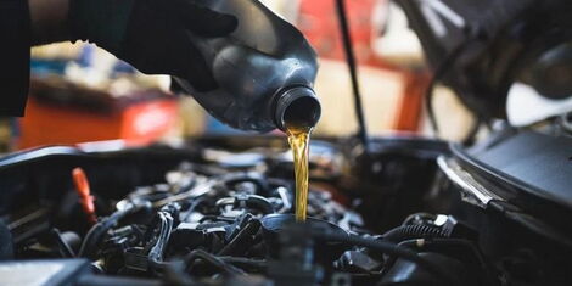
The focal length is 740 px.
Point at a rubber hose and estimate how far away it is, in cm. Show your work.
Position in the image: (414, 233)
Endpoints: (383, 235), (443, 231)
Size in the image = sqrt((443 - 383)^2 + (235 - 231)^2) = 60 px
True size: about 6.3 cm
Depth = focal length * true size / size in the image = 740 * 6.3 / 60 = 77.7 cm
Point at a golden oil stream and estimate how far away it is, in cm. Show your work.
Position in the image: (299, 166)
Endpoints: (297, 125), (302, 220)
Size in the image = sqrt((302 - 297)^2 + (220 - 125)^2) = 95 px
True size: about 10.6 cm
Depth = focal length * true size / size in the image = 740 * 10.6 / 95 = 82.6 cm
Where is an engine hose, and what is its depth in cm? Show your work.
Position in the image: (105, 228)
Endpoints: (78, 253), (143, 201)
Size in the image = sqrt((143 - 78)^2 + (253 - 201)^2) = 83 px
True size: about 9.5 cm
Depth = focal length * true size / size in the image = 740 * 9.5 / 83 = 84.7 cm
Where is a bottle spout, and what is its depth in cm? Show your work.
Position in the image: (297, 108)
Endpoints: (275, 116), (319, 101)
Size in the image = sqrt((319 - 275)^2 + (116 - 101)^2) = 46 px
True size: about 5.0 cm
Depth = focal length * true size / size in the image = 740 * 5.0 / 46 = 80.4 cm
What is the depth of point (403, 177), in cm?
124.9
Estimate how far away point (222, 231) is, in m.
0.775
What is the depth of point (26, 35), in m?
0.743
